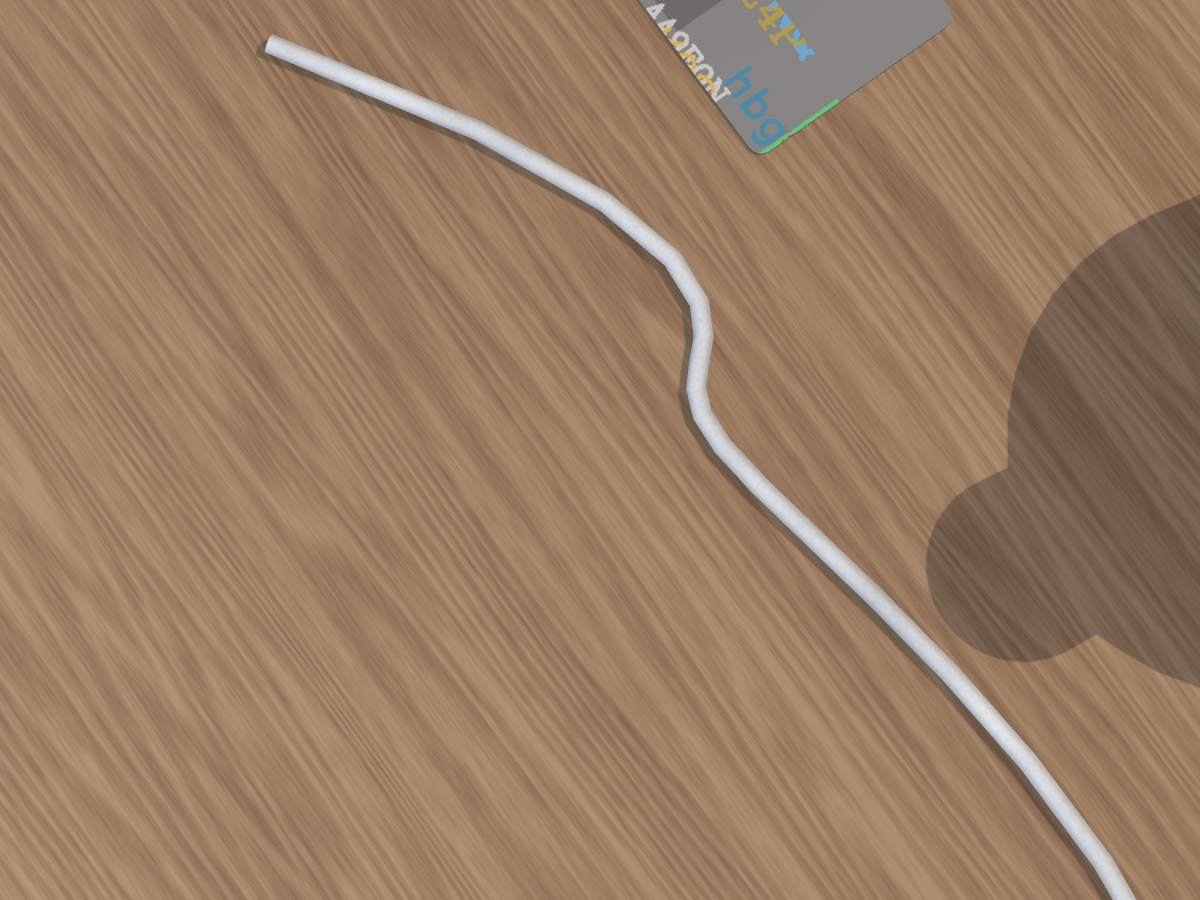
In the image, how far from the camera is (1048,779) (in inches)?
26.27

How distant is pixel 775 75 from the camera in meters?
0.69

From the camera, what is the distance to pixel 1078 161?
27.26 inches

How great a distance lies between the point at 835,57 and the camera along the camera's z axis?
2.280ft

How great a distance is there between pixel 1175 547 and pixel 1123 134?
0.299 feet

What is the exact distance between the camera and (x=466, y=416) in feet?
2.24

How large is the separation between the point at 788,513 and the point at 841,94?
0.307 feet

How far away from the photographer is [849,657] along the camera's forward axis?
675 mm

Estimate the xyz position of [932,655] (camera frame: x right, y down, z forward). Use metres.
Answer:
(0.070, 0.043, 0.671)

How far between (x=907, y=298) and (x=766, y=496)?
5.4 centimetres

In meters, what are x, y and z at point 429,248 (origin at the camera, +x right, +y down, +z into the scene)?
(-0.037, -0.044, 0.689)

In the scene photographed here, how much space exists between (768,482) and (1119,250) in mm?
92

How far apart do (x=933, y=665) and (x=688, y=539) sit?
0.191 feet

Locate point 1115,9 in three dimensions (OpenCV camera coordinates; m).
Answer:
(0.113, -0.097, 0.698)

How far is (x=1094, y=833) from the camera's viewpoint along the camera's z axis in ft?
2.20

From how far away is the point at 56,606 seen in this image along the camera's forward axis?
26.63 inches

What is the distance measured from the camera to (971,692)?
0.67m

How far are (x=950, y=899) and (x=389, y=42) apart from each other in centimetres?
22.1
